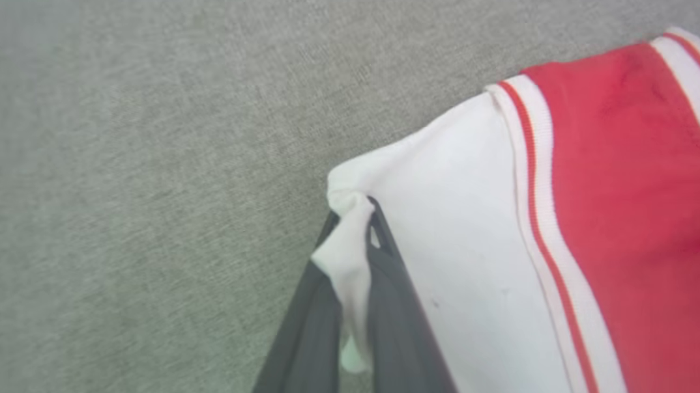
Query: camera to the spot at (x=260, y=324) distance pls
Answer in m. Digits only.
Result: 0.118
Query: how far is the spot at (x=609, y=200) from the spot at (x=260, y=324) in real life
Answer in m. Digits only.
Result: 0.138
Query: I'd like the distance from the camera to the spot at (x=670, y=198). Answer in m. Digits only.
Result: 0.111
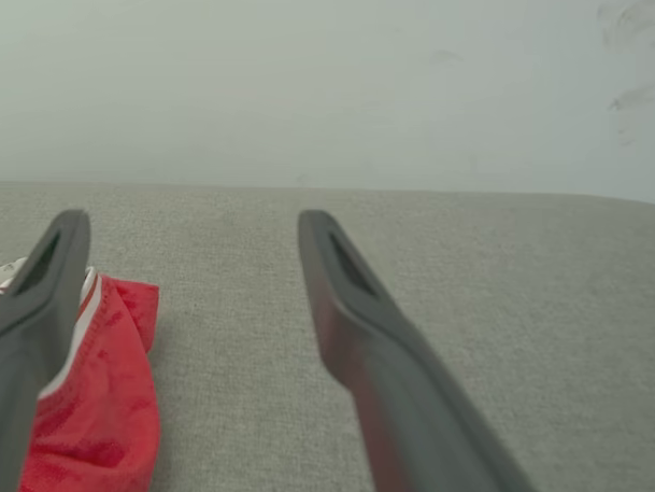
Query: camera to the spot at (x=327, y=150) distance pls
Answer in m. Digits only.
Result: 0.655
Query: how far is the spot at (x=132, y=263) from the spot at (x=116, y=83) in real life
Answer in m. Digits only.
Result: 0.328
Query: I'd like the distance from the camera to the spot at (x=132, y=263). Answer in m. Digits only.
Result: 0.351
